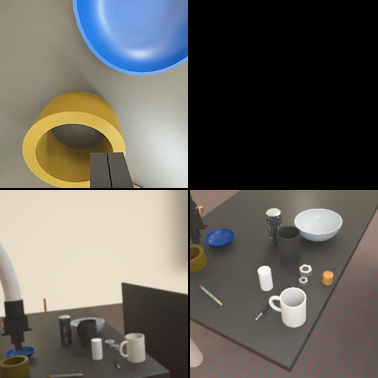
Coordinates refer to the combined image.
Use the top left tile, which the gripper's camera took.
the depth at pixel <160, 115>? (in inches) The camera is 6.6 in from pixel <160, 115>.
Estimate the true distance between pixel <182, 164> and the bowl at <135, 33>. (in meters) Close to 0.207 m.
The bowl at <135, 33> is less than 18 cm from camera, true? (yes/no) Yes.
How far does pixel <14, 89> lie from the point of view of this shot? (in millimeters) I'd say 152 mm.
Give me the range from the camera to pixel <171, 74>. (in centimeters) The depth is 14.7 cm.
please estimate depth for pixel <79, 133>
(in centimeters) Approximately 17.6 cm.
